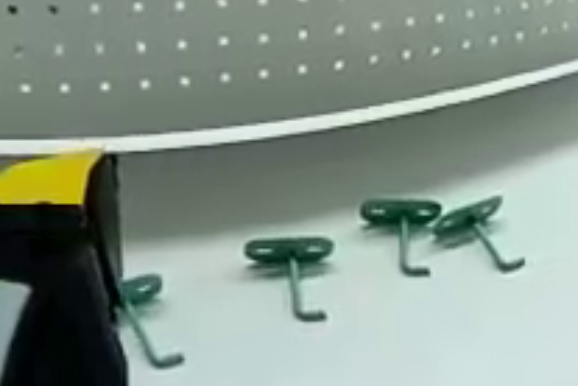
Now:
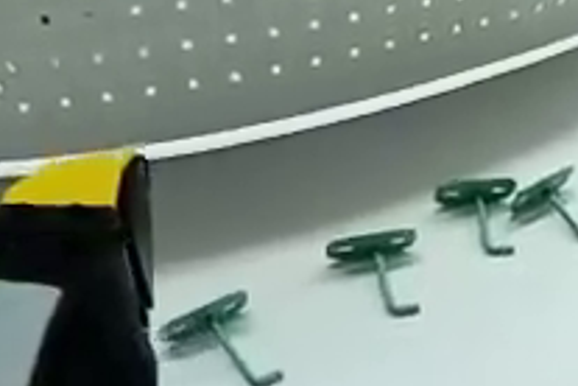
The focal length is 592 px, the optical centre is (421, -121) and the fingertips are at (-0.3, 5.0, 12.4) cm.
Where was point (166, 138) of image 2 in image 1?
[116, 133]
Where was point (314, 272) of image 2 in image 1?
[231, 270]
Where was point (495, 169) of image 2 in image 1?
[424, 192]
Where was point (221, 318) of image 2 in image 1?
[135, 299]
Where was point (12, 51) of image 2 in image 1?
out of view
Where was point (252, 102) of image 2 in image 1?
[200, 107]
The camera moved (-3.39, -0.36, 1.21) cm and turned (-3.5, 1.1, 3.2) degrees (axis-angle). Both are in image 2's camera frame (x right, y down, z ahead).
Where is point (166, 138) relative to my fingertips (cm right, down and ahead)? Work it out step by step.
Same point in image 1: (116, 133)
Lens distortion: too large to triangulate
Depth by eye ≈ 30.5 cm
Right of the camera ≈ -15.2 cm
Down from the camera ≈ 15.4 cm
From the fingertips = (right, down, depth) - fingertips = (-15.2, 15.4, 30.5) - (-0.3, 5.0, 12.4) = (-14.9, 10.4, 18.1) cm
Would closing now pinch that exact spot? no
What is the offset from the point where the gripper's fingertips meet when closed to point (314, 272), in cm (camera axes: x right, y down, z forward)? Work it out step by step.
Same point in image 1: (231, 270)
Lens distortion: too large to triangulate
Depth by eye ≈ 23.6 cm
Right of the camera ≈ -5.2 cm
Down from the camera ≈ 18.9 cm
From the fingertips = (right, down, depth) - fingertips = (-5.2, 18.9, 23.6) - (-0.3, 5.0, 12.4) = (-4.9, 13.9, 11.2) cm
Would closing now pinch that exact spot? no
